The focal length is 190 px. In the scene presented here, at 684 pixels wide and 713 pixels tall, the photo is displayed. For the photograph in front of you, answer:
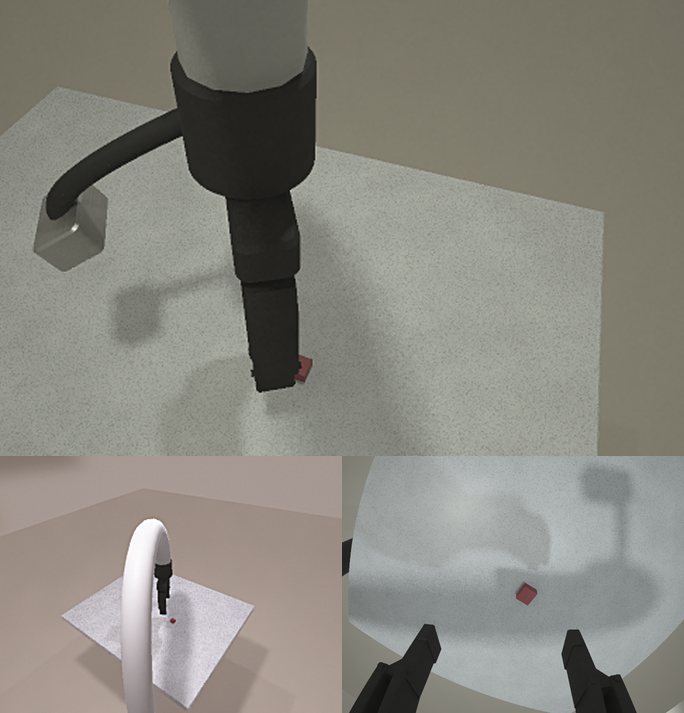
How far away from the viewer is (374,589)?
0.859 ft

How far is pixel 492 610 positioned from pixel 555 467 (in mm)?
201

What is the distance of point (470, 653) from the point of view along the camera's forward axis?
312 millimetres

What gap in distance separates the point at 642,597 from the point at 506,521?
23.2 centimetres

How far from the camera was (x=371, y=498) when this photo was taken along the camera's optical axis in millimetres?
195

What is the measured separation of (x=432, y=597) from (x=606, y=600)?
9.98 inches

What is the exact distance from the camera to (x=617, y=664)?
0.322m

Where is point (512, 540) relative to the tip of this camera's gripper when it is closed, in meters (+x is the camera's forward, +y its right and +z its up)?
(0.089, 0.009, 0.093)

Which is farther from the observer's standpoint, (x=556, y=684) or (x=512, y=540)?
(x=556, y=684)

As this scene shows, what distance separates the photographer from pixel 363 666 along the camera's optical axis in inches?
72.95

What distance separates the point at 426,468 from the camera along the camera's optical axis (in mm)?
183

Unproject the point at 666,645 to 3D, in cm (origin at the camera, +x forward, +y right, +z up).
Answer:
(148.1, 160.5, -63.8)

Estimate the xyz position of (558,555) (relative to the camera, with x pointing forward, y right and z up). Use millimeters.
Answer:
(228, 56, 36)

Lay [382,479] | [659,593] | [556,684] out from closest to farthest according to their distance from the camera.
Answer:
1. [382,479]
2. [659,593]
3. [556,684]

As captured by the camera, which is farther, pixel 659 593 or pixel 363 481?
pixel 363 481

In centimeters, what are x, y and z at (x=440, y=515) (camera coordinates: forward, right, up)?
(20.9, -8.7, 8.4)

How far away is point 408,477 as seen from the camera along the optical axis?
0.186 meters

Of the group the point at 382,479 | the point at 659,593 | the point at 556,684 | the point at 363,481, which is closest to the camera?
the point at 382,479

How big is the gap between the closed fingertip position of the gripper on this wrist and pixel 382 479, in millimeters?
248

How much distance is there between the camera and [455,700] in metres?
1.952

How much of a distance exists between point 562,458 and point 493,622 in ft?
0.776

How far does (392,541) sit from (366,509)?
68 mm

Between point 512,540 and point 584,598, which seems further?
point 584,598

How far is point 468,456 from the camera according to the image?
178 millimetres

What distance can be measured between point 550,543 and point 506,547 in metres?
0.053

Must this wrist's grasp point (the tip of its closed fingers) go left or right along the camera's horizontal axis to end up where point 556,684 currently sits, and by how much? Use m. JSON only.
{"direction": "right", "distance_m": 0.098}
